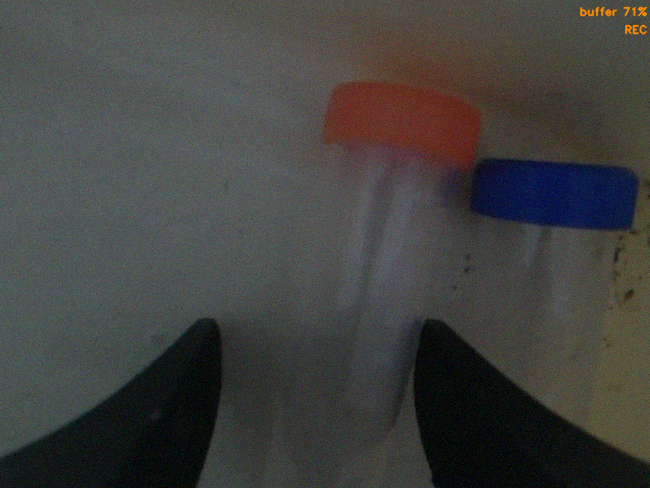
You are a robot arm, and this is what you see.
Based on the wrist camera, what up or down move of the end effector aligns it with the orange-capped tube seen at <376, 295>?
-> 1.5 cm up
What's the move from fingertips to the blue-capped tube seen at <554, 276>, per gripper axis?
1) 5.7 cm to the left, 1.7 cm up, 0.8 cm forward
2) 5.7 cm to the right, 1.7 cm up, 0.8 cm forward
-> 2
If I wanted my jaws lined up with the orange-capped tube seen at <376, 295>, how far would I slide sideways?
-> 1.3 cm to the right
